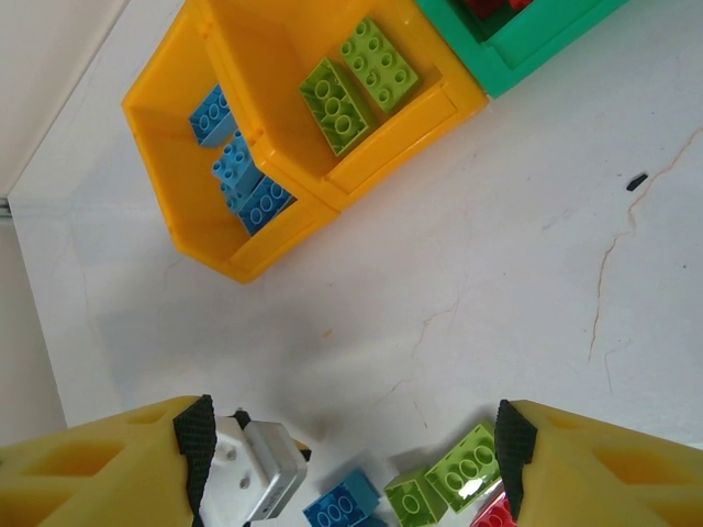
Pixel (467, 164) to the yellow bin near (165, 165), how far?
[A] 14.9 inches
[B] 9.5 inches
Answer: [B] 9.5 inches
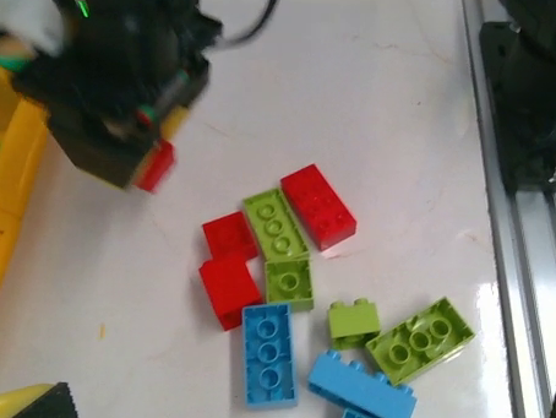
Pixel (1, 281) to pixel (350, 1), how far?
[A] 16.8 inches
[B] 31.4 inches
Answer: [A] 16.8 inches
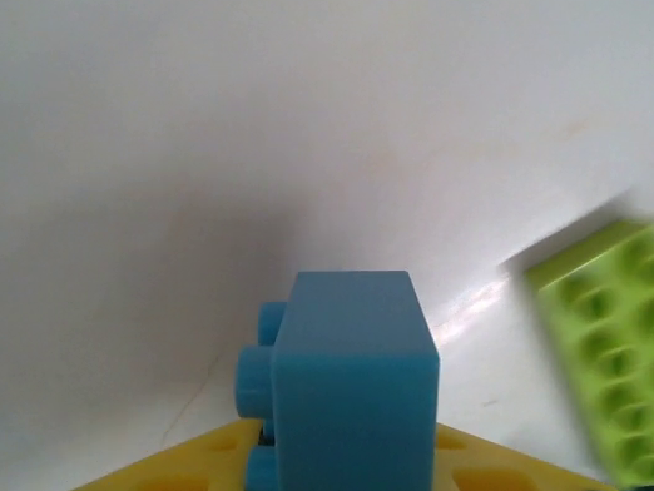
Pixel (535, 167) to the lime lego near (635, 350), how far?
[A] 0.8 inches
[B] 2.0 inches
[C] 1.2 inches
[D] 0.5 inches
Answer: [B] 2.0 inches
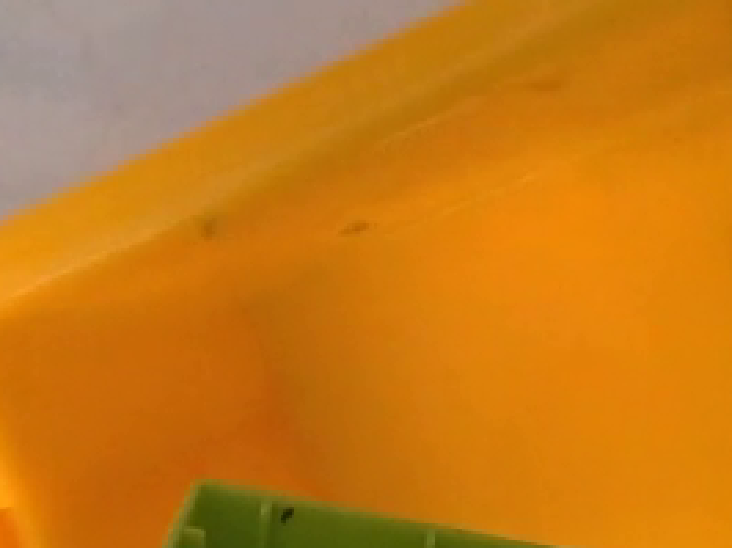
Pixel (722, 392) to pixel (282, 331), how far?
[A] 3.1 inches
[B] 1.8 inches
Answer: [A] 3.1 inches
